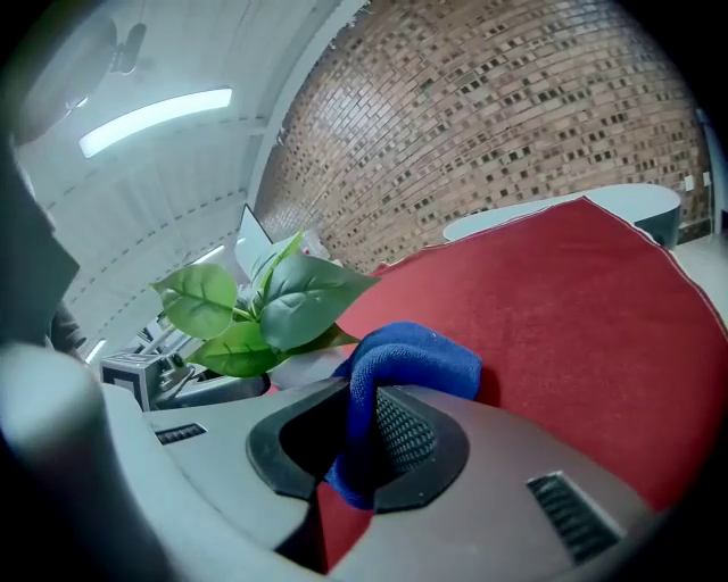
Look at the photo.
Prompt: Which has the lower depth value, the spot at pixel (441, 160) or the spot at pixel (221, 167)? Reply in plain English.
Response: The spot at pixel (441, 160) is closer to the camera.

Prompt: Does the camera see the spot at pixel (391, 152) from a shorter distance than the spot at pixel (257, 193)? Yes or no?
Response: Yes

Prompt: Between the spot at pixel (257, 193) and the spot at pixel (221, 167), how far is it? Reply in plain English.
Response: Somewhere around 0.89 m.

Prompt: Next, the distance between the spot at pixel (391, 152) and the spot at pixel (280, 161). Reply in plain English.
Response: 1.85 m or so.

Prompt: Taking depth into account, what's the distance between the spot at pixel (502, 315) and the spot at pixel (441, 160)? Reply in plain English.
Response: That's roughly 1.54 m.

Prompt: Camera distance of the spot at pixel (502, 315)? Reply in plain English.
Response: The camera is 0.18 m from the spot at pixel (502, 315).

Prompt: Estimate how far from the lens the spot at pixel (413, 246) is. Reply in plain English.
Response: Depth: 1.79 m.

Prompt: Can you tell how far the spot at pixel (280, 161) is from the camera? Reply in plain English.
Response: Estimated at 2.13 m.

